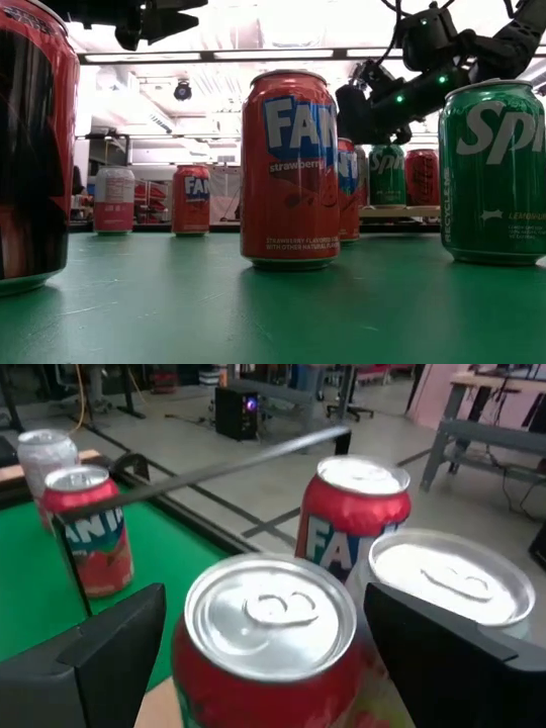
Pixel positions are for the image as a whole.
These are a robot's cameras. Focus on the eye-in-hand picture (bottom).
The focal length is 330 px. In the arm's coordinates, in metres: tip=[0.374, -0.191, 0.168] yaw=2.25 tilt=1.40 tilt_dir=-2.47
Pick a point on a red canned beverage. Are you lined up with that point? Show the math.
Red canned beverage: pixel (268, 642)
Where the gripper would land, going straight down: (274, 598)
Gap right in the image ≈ -0.003 m
Gap up in the image ≈ -0.023 m
Image right, in the arm's axes = (cos(yaw), sin(yaw)) = (cos(2.25), sin(2.25)) = (-0.628, 0.778)
Image up, in the arm's axes = (-sin(yaw), cos(yaw)) = (-0.778, -0.628)
Move = gap right × image right + gap up × image up = -0.003 × (-0.628, 0.778) + (-0.023) × (-0.778, -0.628) = (0.020, 0.012) m
Target = tip + move = (0.374, -0.191) + (0.020, 0.012) = (0.394, -0.179) m
Length of the move = √(0.020² + 0.012²) = 0.023 m
Lined up (within 0.02 m)? 0.023 ≥ 0.02, so no
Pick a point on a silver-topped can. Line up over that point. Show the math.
Silver-topped can: pixel (451, 591)
Where the gripper would land, going straight down: (274, 598)
Gap right in the image ≈ 0.061 m
Gap up in the image ≈ 0.002 m
Image right, in the arm's axes = (cos(yaw), sin(yaw)) = (cos(2.25), sin(2.25)) = (-0.628, 0.778)
Image up, in the arm's axes = (-sin(yaw), cos(yaw)) = (-0.778, -0.628)
Move = gap right × image right + gap up × image up = 0.061 × (-0.628, 0.778) + 0.002 × (-0.778, -0.628) = (-0.040, 0.046) m
Target = tip + move = (0.374, -0.191) + (-0.040, 0.046) = (0.334, -0.145) m
Length of the move = √((-0.040)² + 0.046²) = 0.061 m
Already lined up (within 0.02 m)? 0.061 ≥ 0.02, so no
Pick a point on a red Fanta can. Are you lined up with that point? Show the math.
Red Fanta can: pixel (350, 516)
Where the gripper would land, going straight down: (274, 598)
Gap right in the image ≈ 0.050 m
Gap up in the image ≈ 0.079 m
Image right, in the arm's axes = (cos(yaw), sin(yaw)) = (cos(2.25), sin(2.25)) = (-0.628, 0.778)
Image up, in the arm's axes = (-sin(yaw), cos(yaw)) = (-0.778, -0.628)
Move = gap right × image right + gap up × image up = 0.050 × (-0.628, 0.778) + 0.079 × (-0.778, -0.628) = (-0.093, -0.011) m
Target = tip + move = (0.374, -0.191) + (-0.093, -0.011) = (0.281, -0.202) m
Length of the move = √((-0.093)² + (-0.011)²) = 0.094 m
Lined up (within 0.02 m)? 0.094 ≥ 0.02, so no
